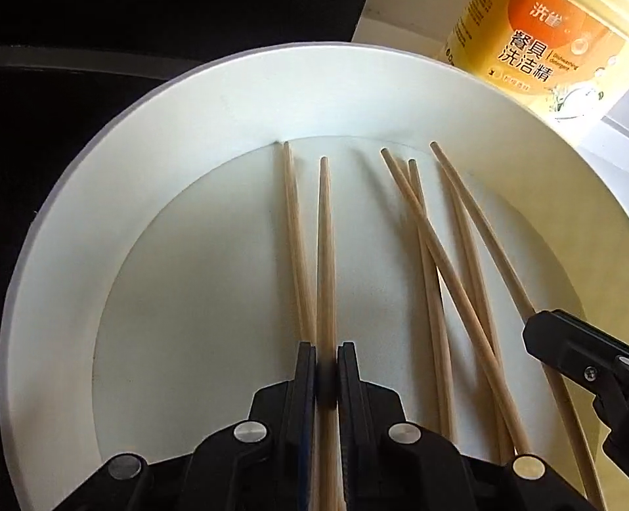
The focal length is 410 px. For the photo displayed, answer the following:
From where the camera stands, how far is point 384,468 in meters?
0.071

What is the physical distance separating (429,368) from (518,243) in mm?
103

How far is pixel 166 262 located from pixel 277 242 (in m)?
0.050

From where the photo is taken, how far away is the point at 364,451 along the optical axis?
0.074 metres

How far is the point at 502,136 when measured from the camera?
205mm

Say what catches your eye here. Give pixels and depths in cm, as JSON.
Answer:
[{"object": "wide white bowl", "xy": [64, 222], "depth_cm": 11.1}, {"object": "loose chopstick", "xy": [293, 235], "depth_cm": 18.2}]

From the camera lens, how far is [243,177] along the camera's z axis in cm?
19.2

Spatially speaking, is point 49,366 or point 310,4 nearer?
point 49,366

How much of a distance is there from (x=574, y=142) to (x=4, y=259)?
399 millimetres

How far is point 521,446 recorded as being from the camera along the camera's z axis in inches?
5.95

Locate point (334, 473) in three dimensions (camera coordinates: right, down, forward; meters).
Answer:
(0.007, 0.081, 0.133)

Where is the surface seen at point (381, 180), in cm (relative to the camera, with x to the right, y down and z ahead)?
(3.5, -4.0, 21.0)

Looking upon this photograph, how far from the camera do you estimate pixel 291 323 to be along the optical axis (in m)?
0.166

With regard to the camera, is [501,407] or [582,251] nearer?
[501,407]

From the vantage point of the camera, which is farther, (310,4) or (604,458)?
(310,4)

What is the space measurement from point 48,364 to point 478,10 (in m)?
0.278

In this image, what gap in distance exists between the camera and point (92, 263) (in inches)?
5.35

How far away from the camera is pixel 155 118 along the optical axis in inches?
5.47
